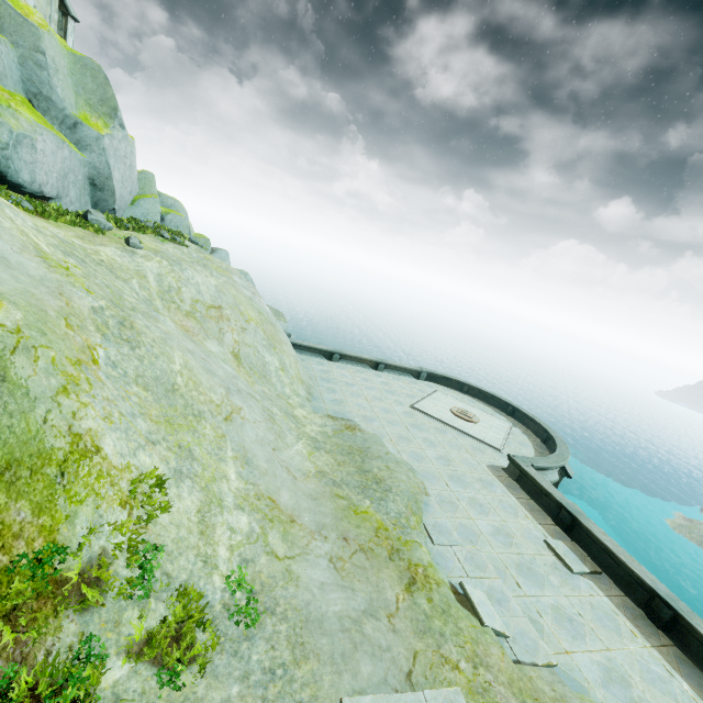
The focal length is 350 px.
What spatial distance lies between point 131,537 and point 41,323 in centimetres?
427

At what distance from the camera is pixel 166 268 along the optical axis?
47.6ft

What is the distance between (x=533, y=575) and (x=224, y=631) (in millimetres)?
9588

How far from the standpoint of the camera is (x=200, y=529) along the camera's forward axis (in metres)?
7.52

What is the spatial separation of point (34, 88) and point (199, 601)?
2020 cm

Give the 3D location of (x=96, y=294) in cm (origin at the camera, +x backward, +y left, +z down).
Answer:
(-875, 636, -141)

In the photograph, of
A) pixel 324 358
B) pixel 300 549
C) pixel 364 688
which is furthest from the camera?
pixel 324 358

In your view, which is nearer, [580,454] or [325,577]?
[325,577]

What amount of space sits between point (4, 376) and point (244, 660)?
20.2ft

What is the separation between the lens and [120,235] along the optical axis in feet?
51.0

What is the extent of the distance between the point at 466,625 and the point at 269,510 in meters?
5.37

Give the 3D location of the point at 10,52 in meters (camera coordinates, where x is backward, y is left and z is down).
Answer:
(-13.65, 13.24, -11.62)

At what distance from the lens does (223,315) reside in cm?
1573

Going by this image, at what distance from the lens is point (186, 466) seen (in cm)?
810

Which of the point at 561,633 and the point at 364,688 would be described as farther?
the point at 561,633

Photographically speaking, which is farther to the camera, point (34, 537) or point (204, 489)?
point (204, 489)

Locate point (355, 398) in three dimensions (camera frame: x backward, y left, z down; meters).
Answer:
(-20.69, -0.23, 2.75)

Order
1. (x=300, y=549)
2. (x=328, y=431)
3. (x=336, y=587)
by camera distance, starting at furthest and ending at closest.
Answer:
(x=328, y=431), (x=300, y=549), (x=336, y=587)

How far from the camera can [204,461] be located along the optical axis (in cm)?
877

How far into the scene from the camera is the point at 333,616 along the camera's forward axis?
7359 mm

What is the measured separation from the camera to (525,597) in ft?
33.5

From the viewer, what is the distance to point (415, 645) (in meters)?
7.32

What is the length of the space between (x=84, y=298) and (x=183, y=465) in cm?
458
